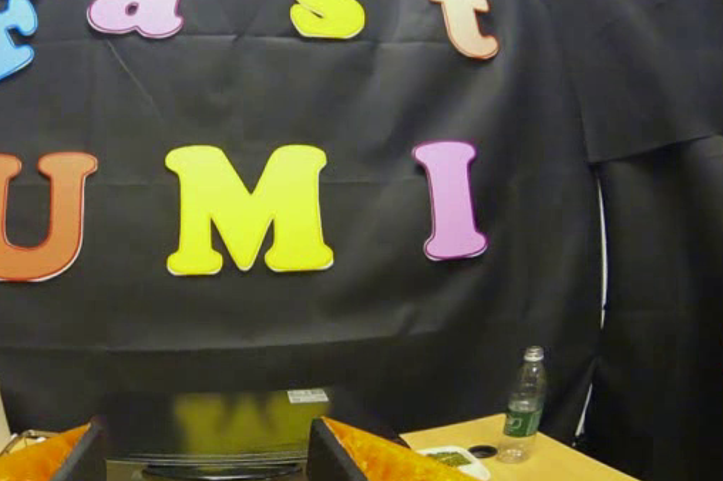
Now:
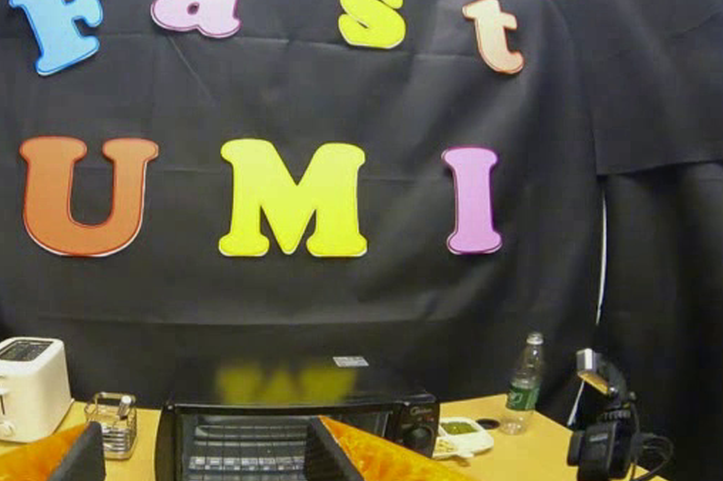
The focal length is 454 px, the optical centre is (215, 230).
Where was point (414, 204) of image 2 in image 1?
[385, 207]
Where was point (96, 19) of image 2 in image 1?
[30, 26]
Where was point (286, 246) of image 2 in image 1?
[242, 262]
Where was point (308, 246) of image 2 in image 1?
[266, 261]
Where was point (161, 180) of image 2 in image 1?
[102, 195]
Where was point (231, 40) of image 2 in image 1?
[173, 40]
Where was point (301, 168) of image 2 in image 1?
[254, 175]
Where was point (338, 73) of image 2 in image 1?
[292, 68]
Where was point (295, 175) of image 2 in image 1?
[248, 183]
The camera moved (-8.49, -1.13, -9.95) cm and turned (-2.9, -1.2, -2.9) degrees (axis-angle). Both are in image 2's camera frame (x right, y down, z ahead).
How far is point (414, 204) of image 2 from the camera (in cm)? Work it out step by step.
In image 1: (385, 207)
Lens distortion: too large to triangulate
Estimated depth: about 94.7 cm
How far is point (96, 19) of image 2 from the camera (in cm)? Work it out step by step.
In image 1: (30, 26)
Lens distortion: too large to triangulate
Estimated depth: about 95.1 cm
